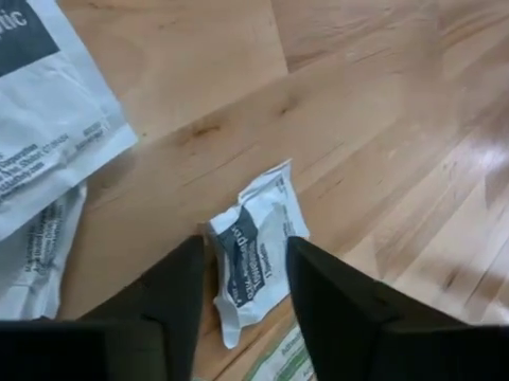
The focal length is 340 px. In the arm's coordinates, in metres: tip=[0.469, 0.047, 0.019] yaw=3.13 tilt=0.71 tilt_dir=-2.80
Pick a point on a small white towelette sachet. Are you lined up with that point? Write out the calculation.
Small white towelette sachet: pixel (256, 246)
Spot straight below the gripper: (232, 249)
Error right in the image ≈ 0.012 m
Error up in the image ≈ -0.001 m
Image right, in the arm's axes = (cos(yaw), sin(yaw)) = (cos(3.13), sin(3.13)) = (-1.000, 0.012)
Image up, in the arm's axes = (-sin(yaw), cos(yaw)) = (-0.012, -1.000)
Move = error right * image right + error up * image up = 0.012 * (-1.000, 0.012) + (-0.001) * (-0.012, -1.000) = (-0.012, 0.001) m
New position = tip + move = (0.469, 0.047) + (-0.012, 0.001) = (0.457, 0.048) m
Distance to move = sqrt((-0.012)^2 + 0.001^2) = 0.012 m
Lined up (within 0.02 m)? 0.012 < 0.02, so yes
